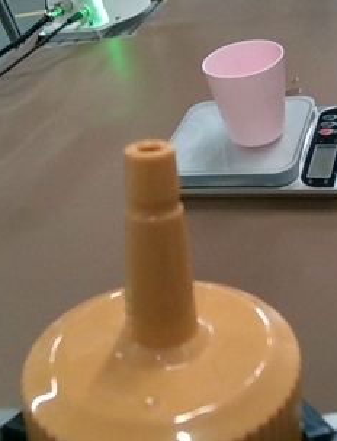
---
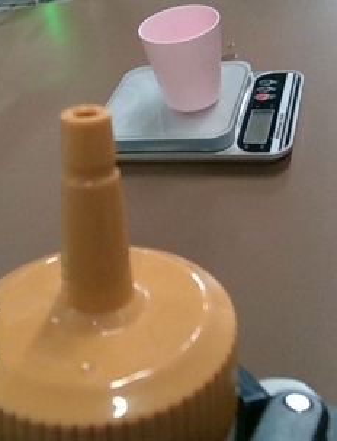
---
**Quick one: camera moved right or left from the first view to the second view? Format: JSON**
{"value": "right"}

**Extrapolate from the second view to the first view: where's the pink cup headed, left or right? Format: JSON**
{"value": "right"}

